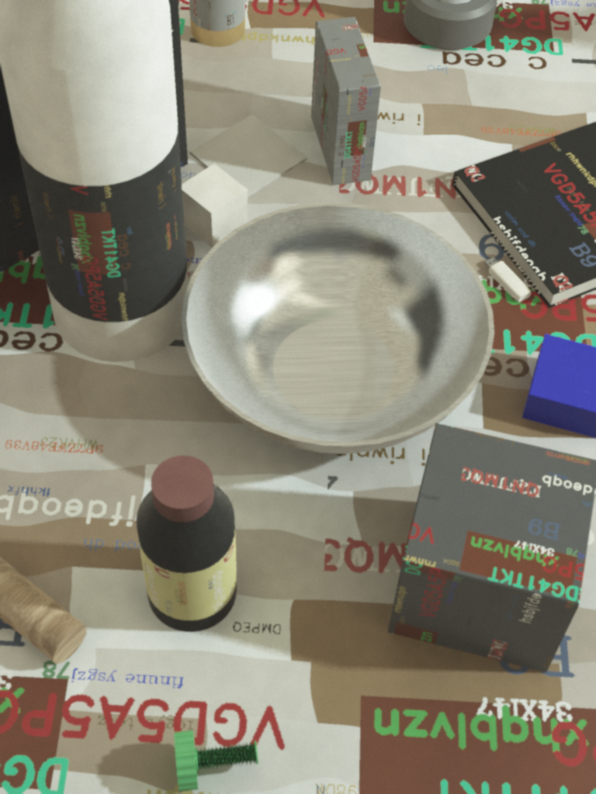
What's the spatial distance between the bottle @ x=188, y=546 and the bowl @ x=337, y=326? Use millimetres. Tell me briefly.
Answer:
Estimated: 239 mm.
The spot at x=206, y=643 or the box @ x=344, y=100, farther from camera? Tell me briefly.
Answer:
The farther one is the box @ x=344, y=100.
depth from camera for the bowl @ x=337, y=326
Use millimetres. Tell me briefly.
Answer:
The bowl @ x=337, y=326 sits about 797 mm away.
